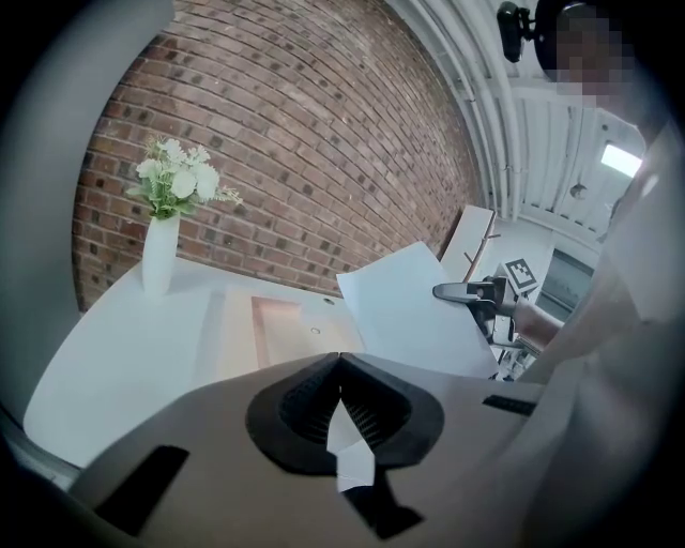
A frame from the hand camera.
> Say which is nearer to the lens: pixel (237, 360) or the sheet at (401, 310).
It looks like pixel (237, 360) is nearer.
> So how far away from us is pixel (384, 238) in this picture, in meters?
I'd estimate 0.932 m.
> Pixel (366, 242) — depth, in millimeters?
Looks like 872 mm.
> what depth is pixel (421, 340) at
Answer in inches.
It's 9.3 in away.
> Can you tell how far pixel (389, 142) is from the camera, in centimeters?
67.6 cm from the camera.
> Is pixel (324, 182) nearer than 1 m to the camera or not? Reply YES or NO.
YES
